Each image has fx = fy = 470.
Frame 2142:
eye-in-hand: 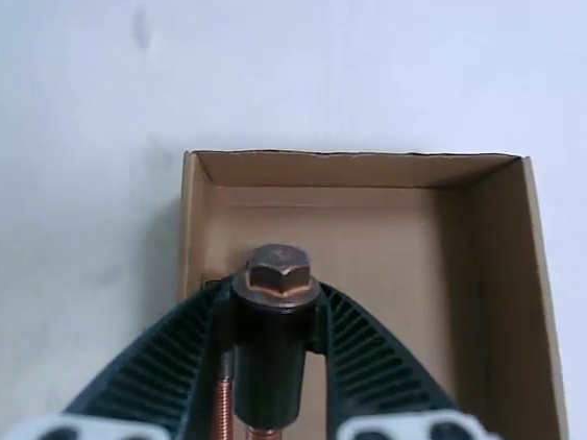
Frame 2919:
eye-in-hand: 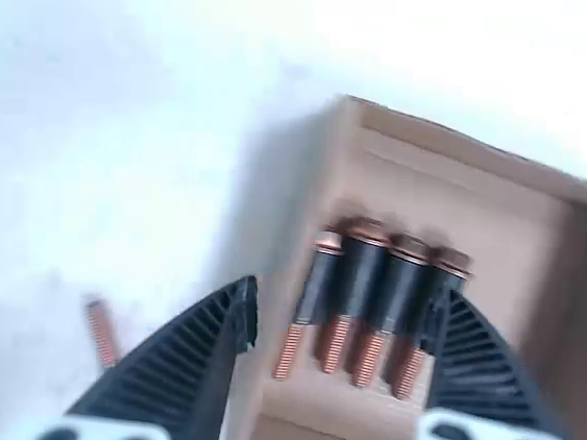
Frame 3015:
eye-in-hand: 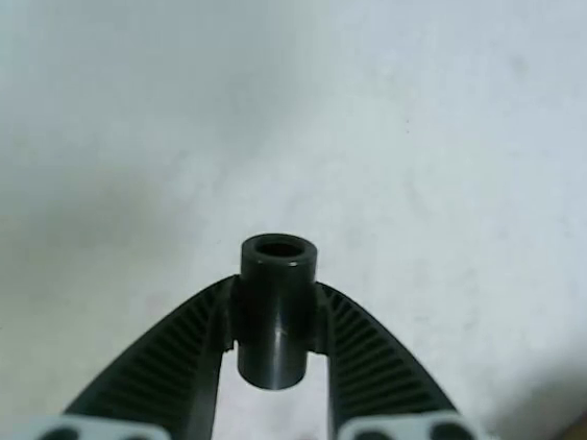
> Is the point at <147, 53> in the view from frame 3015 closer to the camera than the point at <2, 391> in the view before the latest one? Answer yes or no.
Yes.
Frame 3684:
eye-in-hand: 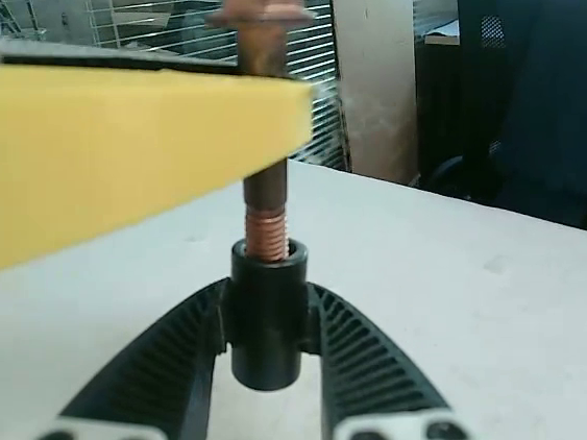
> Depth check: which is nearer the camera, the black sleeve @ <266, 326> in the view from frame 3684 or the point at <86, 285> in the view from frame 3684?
black sleeve @ <266, 326> in the view from frame 3684
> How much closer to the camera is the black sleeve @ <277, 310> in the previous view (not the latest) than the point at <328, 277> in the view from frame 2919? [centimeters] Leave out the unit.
8.9
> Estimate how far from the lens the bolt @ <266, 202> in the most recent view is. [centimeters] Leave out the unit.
12.0
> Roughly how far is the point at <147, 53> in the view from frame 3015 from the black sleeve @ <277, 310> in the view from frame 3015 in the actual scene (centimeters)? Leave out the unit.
10.4
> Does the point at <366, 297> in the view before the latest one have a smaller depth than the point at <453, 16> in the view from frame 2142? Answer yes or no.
Yes.
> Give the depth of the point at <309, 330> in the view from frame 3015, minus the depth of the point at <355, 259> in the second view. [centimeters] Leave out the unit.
-7.9
